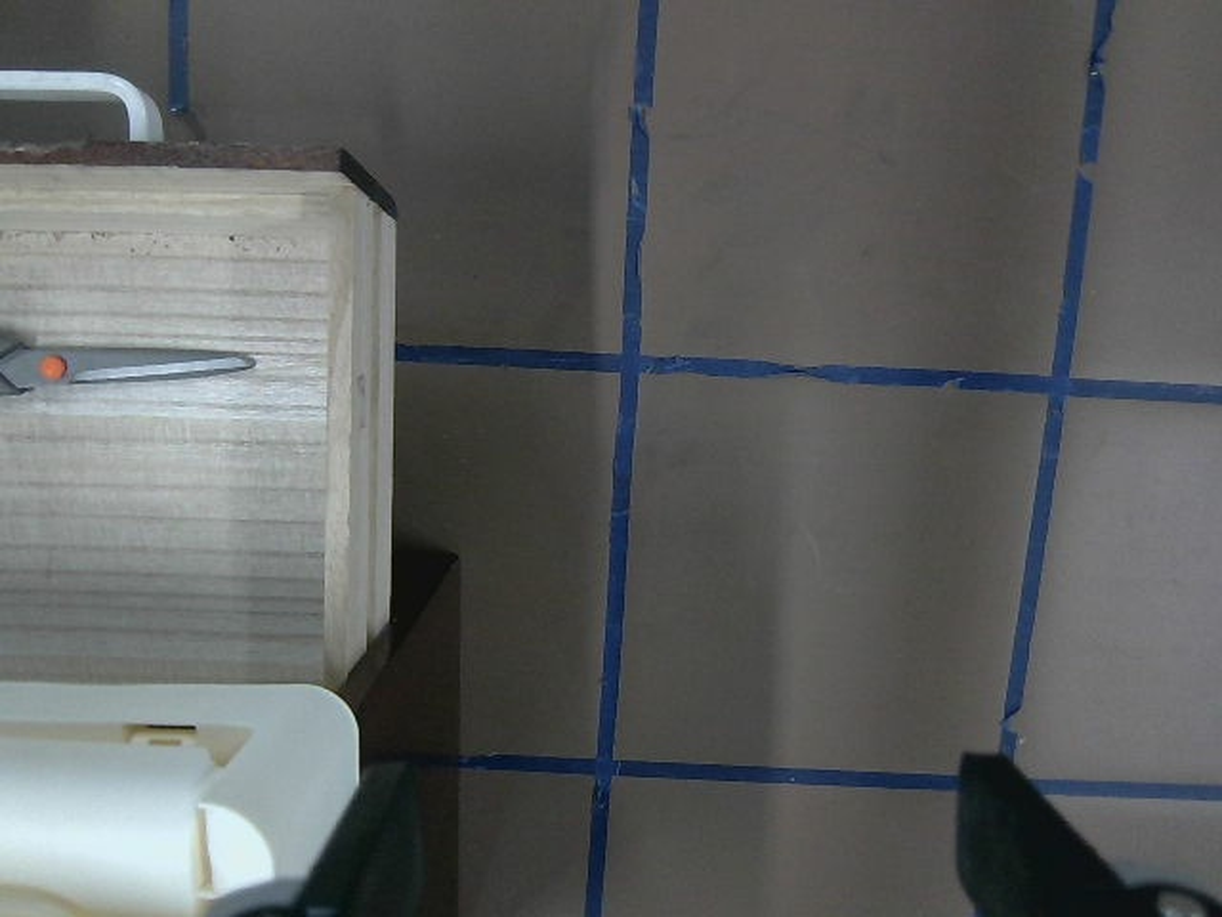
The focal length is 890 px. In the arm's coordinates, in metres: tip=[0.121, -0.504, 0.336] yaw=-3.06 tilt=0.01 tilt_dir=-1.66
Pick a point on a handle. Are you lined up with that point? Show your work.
Handle: pixel (20, 85)
Spot straight below the gripper: (637, 498)
Offset right in the picture ≈ -0.233 m
Offset up in the picture ≈ 0.186 m
Picture right, in the arm's axes = (cos(yaw), sin(yaw)) = (cos(-3.06), sin(-3.06)) = (-0.997, -0.082)
Picture up, in the arm's axes = (-sin(yaw), cos(yaw)) = (0.082, -0.997)
Move = offset right × picture right + offset up × picture up = -0.233 × (-0.997, -0.082) + 0.186 × (0.082, -0.997) = (0.248, -0.166) m
Target = tip + move = (0.121, -0.504) + (0.248, -0.166) = (0.369, -0.670) m
Length of the move = √(0.248² + (-0.166)²) = 0.298 m
Lined up (within 0.02 m)? 0.298 ≥ 0.02, so no
